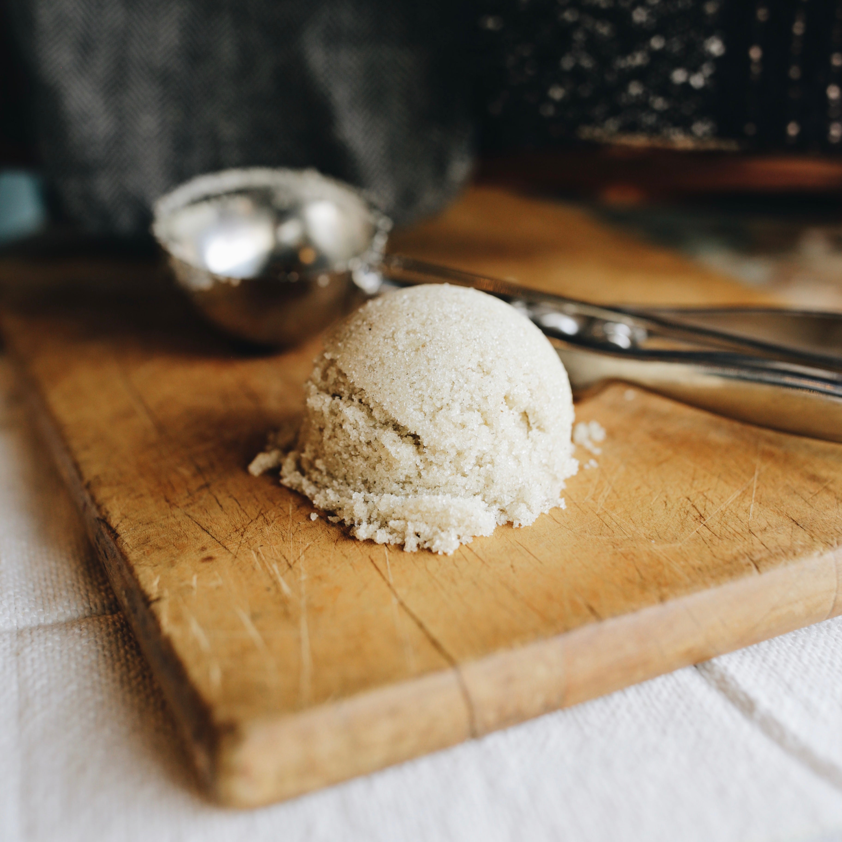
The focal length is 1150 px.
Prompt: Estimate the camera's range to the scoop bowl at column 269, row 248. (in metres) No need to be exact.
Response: 0.28 m

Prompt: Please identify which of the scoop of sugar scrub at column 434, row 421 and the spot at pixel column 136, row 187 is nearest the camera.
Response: the scoop of sugar scrub at column 434, row 421

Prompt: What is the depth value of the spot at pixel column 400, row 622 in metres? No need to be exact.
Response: 0.19 m

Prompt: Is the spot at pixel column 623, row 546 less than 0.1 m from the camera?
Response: no

